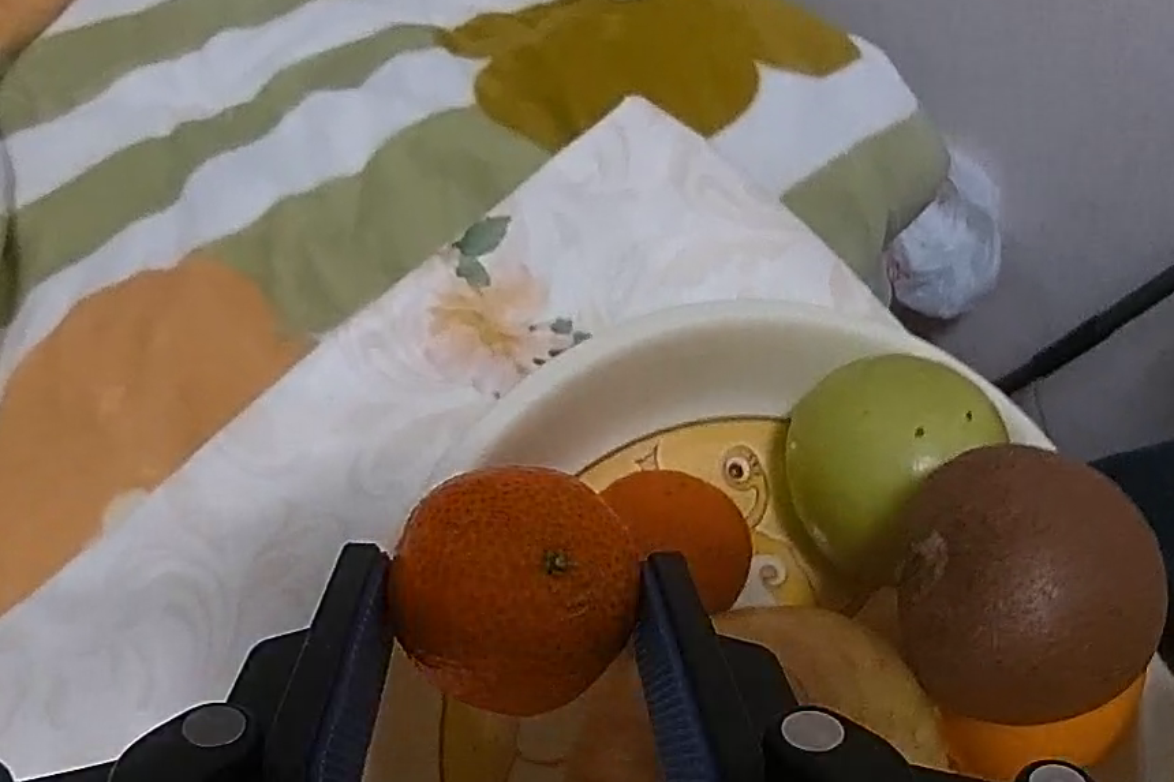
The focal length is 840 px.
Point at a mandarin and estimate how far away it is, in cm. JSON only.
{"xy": [518, 577], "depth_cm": 10.3}
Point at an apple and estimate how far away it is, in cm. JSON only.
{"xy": [881, 423], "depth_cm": 16.9}
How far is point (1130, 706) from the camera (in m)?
0.144
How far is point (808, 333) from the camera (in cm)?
19.7
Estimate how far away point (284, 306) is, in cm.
37.0
